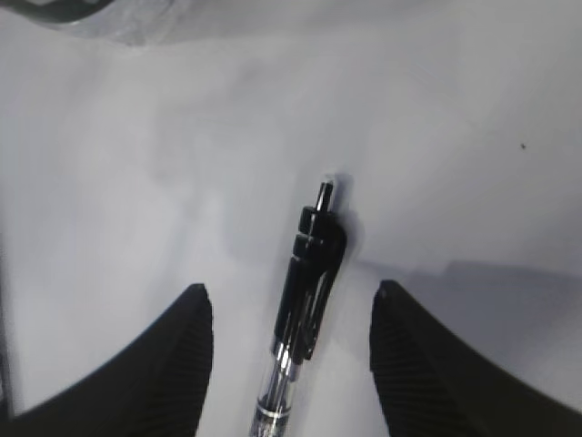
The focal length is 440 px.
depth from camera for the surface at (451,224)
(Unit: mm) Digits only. 138
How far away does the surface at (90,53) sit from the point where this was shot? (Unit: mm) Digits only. 156
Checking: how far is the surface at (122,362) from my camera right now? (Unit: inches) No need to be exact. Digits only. 3
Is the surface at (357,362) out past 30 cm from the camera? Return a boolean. false
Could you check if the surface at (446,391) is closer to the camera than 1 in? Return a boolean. false
